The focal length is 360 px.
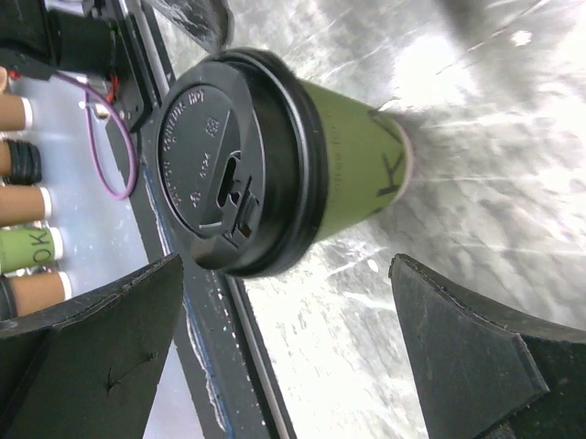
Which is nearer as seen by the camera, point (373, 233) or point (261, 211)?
point (261, 211)

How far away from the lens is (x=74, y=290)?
2.120 feet

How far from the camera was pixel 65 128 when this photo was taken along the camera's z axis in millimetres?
573

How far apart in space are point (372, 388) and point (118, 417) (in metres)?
0.187

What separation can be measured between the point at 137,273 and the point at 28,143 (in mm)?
751

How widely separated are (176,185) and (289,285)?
153mm

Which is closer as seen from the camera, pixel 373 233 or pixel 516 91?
pixel 516 91

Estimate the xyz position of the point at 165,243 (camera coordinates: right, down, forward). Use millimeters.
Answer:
(-149, 29, 397)

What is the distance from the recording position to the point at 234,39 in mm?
290

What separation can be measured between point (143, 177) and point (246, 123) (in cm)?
33.5

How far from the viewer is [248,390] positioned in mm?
334

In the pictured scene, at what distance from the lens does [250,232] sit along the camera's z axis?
4.88 inches

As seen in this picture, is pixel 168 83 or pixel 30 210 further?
pixel 30 210

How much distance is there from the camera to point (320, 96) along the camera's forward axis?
0.464 feet

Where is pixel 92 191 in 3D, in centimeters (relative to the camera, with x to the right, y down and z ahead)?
(-30.9, -3.8, 53.0)

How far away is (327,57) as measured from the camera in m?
0.234

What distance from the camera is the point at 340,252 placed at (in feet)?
0.812

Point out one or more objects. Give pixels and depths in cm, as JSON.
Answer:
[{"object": "round black plastic lid", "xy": [212, 175], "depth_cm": 13.5}]
